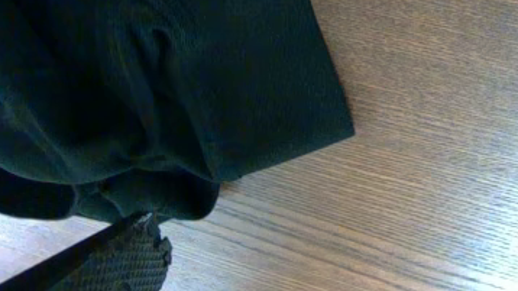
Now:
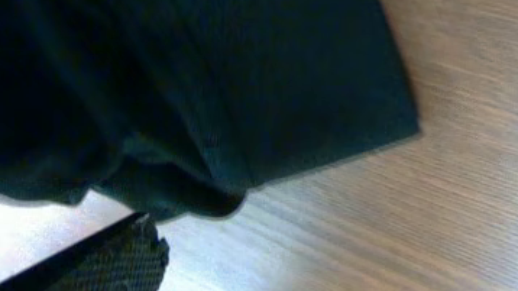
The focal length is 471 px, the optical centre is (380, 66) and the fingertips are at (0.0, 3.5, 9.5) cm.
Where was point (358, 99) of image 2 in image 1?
[307, 110]
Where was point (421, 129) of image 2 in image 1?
[354, 131]
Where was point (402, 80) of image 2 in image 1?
[340, 96]
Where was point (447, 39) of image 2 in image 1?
[369, 67]
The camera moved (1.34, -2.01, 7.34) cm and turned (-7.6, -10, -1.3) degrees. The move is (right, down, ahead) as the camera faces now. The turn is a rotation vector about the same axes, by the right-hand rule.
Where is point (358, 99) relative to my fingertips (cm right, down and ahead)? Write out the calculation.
Match in image 1: (307, 110)
Lens distortion: small
Corrected for the turn = (307, 110) rotated by (7.6, 10, 1.3) degrees = (390, 46)
Parallax in y = 46 - 99 = -53 px
Pixels from centre = 46 - 66 = -20 px
Depth = (focal length · move down - pixels from centre · move ahead) / parallax = (471 · (-2.01) - (-20) · 7.34) / (-53) = (-946.71 - (-146.8)) / (-53) = -799.91 / (-53) = 15.1 cm
Right of the camera = (x - centre x) · depth / focal length = (358 - 380) · 15.1 / 471 = -0.7 cm
Down from the camera = (y - centre y) · depth / focal length = (99 - 66) · 15.1 / 471 = 1.1 cm
From the fingertips = (right, down, depth) - fingertips = (-0.7, 1.1, 15.1) - (0.0, 3.5, 9.5) = (-0.7, -2.4, 5.6) cm
Between the fingers? no
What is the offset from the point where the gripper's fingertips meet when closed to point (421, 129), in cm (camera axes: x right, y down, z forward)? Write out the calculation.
Match in image 1: (354, 131)
Lens distortion: small
Corrected for the turn = (354, 131) rotated by (7.6, 10, 1.3) degrees = (436, 68)
Parallax in y = 68 - 129 = -61 px
Pixels from centre = 68 - 66 = 2 px
Depth = (focal length · move down - pixels from centre · move ahead) / parallax = (471 · (-2.01) - 2 · 7.34) / (-61) = (-946.71 - 14.68) / (-61) = -961.39 / (-61) = 15.8 cm
Right of the camera = (x - centre x) · depth / focal length = (421 - 380) · 15.8 / 471 = 1.4 cm
Down from the camera = (y - centre y) · depth / focal length = (129 - 66) · 15.8 / 471 = 2.1 cm
From the fingertips = (right, down, depth) - fingertips = (1.4, 2.1, 15.8) - (0.0, 3.5, 9.5) = (1.4, -1.4, 6.3) cm
Between the fingers? no
